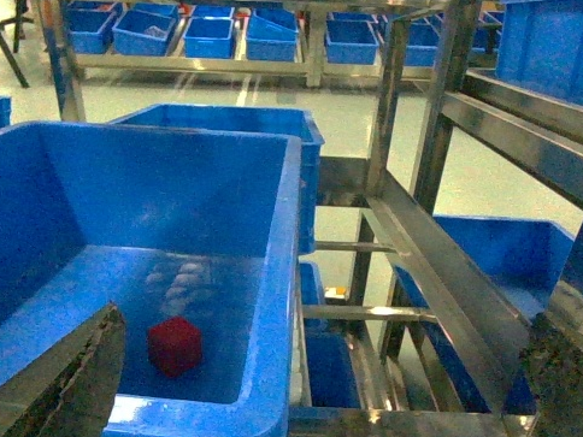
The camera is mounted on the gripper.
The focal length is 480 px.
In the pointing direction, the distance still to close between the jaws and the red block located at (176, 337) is 235 mm.
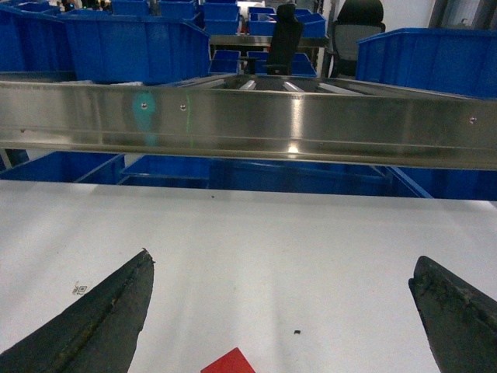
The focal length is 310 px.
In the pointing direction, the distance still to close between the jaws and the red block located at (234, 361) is 62 mm.
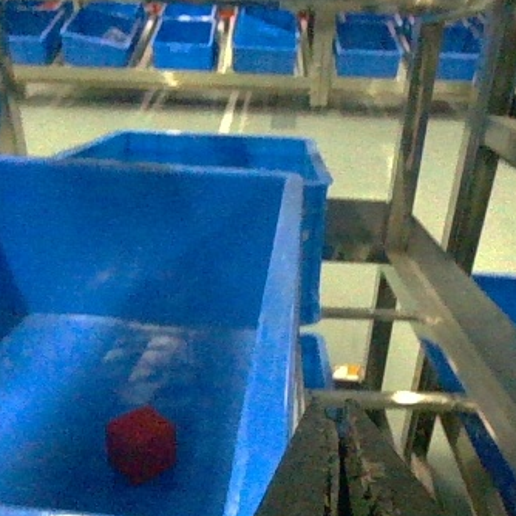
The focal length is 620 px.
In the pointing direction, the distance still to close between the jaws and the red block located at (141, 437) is 234 mm.
